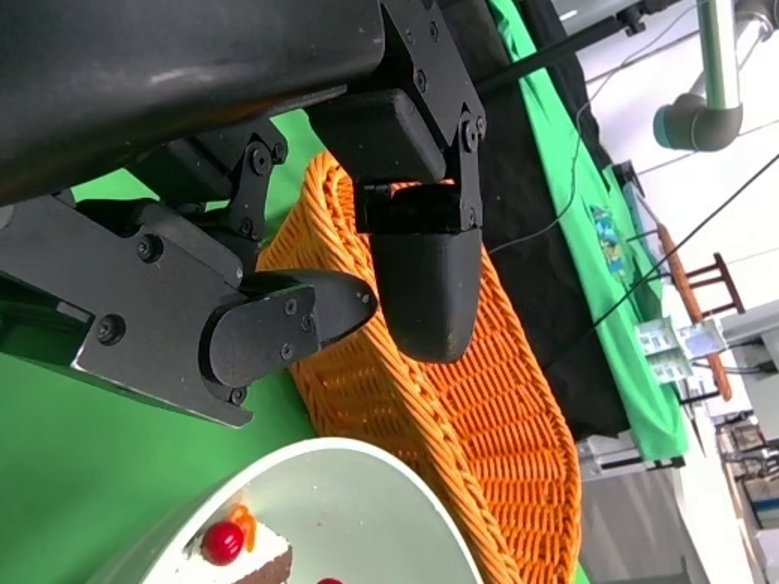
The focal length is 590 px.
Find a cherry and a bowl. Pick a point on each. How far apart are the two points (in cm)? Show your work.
Cherry: at (222, 545), depth ≈ 23.8 cm
Bowl: at (364, 523), depth ≈ 25.8 cm
Difference in the image plane ≈ 5.7 cm
Depth difference = 25.8 − 23.8 = 2.0 cm
Total distance = √(difference in the image plane² + depth difference²) = √(5.7² + 2.0²) = 6.0 cm
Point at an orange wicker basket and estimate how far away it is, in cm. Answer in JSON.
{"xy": [474, 424], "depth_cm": 46.1}
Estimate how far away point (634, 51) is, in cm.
176.5
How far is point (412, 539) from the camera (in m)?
0.26
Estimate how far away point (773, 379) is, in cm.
131.4
